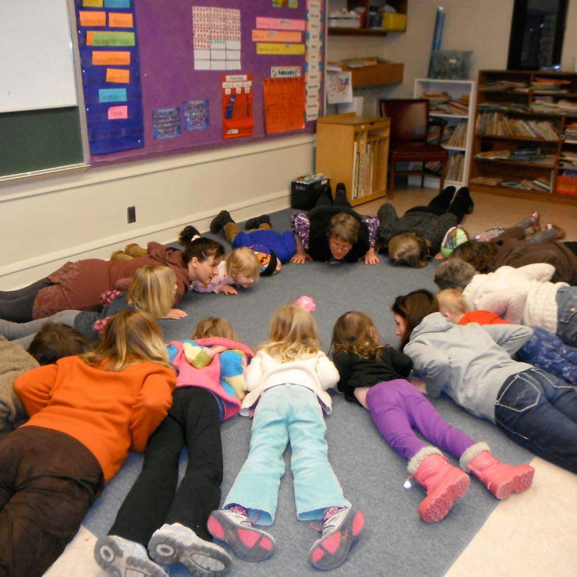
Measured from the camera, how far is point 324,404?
2131mm

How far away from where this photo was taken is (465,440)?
1907 mm

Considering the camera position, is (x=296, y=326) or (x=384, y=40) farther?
(x=384, y=40)

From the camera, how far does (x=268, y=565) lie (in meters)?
1.55

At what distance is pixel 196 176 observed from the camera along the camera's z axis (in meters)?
4.27

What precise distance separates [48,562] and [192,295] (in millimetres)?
1895

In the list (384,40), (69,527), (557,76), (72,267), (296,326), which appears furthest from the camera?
(384,40)

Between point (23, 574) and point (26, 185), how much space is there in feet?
7.69

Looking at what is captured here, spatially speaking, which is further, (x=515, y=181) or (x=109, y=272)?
(x=515, y=181)

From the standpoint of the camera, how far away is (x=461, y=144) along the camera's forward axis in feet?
18.4

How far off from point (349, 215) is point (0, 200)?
1977 millimetres

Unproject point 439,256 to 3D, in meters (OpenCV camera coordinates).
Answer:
(0.99, -0.21, 3.83)

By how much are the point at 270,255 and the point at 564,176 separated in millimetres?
3199

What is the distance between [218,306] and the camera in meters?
3.14

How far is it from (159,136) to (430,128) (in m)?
2.99

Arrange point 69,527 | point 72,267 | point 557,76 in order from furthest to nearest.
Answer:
point 557,76
point 72,267
point 69,527

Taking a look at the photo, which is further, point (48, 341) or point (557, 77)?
point (557, 77)

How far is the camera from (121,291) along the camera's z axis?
2.86 meters

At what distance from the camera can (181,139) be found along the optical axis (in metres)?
4.07

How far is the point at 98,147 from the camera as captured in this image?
3527mm

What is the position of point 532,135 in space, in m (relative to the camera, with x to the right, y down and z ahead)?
(2.21, -1.39, 5.30)

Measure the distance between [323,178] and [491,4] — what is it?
7.51 feet

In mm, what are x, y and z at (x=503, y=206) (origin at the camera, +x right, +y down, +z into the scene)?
(1888, -723, 5145)
